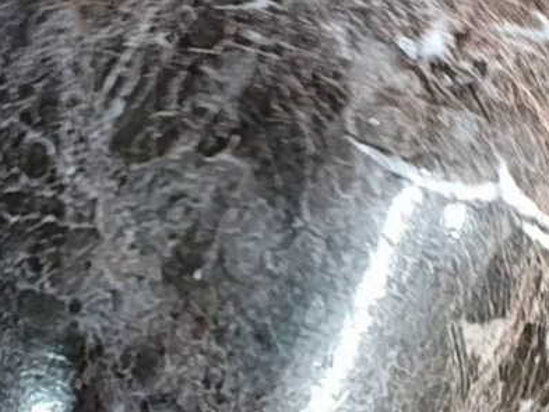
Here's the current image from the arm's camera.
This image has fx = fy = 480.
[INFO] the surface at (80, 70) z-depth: 98 mm
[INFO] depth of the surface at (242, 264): 104 mm
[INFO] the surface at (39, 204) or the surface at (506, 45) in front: The surface at (39, 204)
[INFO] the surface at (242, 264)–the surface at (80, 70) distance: 57 mm
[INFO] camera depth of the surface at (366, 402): 109 mm
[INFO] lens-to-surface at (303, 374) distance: 106 mm
